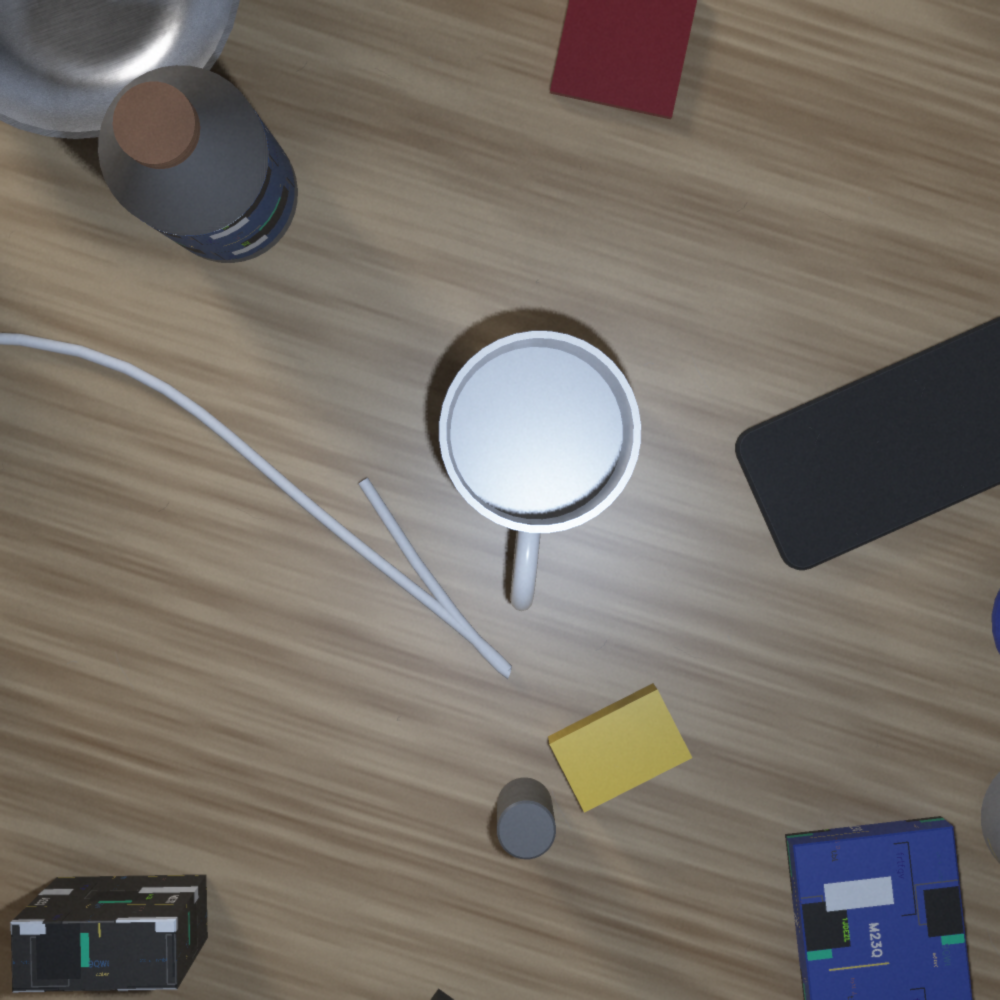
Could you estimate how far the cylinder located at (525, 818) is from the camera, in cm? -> 85.5cm
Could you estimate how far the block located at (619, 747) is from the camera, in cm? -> 89.2cm
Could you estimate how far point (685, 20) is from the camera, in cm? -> 90.1cm
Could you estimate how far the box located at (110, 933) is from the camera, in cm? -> 82.9cm
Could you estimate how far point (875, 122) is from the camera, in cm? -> 90.9cm
